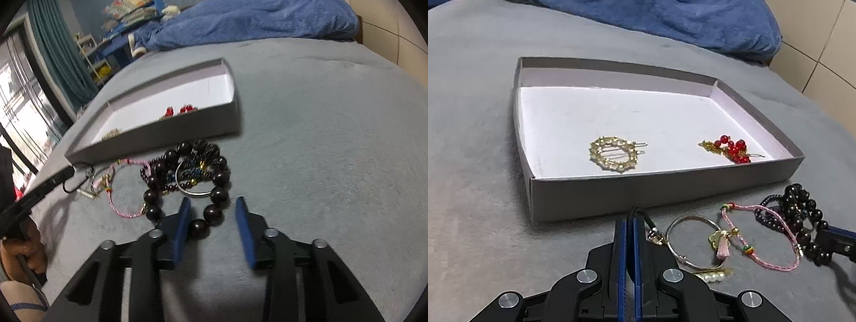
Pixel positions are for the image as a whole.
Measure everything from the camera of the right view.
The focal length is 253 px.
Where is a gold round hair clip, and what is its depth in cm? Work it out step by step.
Location: (614, 154)
Opposite edges: (588, 148), (637, 159)
Apparent span = √((637 - 588)² + (159 - 148)²) = 50 px
Real span ≈ 4.1 cm
Depth = focal length × real span / apparent span = 253 × 4.1 / 50 = 20.7 cm
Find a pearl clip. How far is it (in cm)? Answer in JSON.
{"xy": [713, 276], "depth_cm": 14.0}
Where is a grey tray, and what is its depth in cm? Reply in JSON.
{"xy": [664, 190], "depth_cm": 15.9}
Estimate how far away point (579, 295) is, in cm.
6.7
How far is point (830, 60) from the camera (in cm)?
107.1
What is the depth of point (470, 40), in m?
0.339
